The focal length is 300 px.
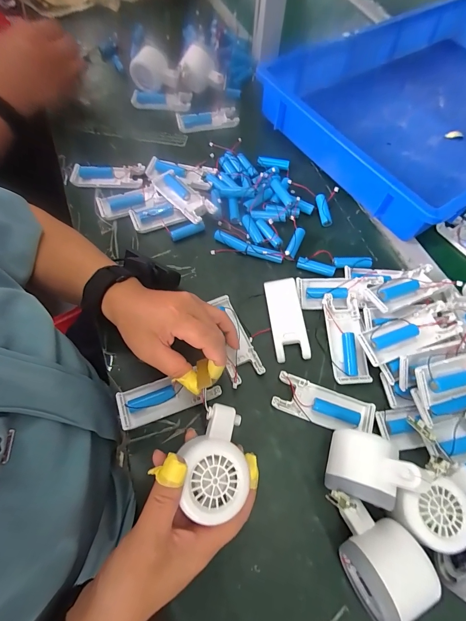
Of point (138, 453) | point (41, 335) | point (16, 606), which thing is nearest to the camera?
point (16, 606)

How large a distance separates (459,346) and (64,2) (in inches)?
39.16

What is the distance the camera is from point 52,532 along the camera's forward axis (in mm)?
238

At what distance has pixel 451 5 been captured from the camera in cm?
61.4

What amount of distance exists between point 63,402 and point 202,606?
213 millimetres

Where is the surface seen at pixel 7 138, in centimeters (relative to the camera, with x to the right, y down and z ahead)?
(-35.7, -27.3, 48.3)

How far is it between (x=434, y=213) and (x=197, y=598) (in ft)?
1.519

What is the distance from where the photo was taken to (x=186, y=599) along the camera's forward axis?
262 mm

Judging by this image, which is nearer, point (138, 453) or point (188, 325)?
point (188, 325)

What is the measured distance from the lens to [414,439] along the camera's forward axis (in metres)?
0.320

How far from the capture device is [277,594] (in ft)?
0.882

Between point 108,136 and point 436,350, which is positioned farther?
point 108,136

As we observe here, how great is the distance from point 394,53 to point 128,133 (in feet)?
1.790

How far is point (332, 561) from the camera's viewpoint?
27.6 cm

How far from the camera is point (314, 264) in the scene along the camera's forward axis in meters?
0.404

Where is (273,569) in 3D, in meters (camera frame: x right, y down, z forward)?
(0.037, 0.234, 0.275)

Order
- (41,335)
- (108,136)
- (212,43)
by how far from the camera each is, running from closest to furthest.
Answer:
(41,335) → (108,136) → (212,43)

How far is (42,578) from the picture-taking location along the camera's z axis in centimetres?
22.2

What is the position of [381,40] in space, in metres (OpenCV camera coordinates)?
(0.274, -0.498, 0.562)

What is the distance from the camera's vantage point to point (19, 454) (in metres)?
0.237

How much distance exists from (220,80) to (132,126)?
0.576 feet

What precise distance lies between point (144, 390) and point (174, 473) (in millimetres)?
134
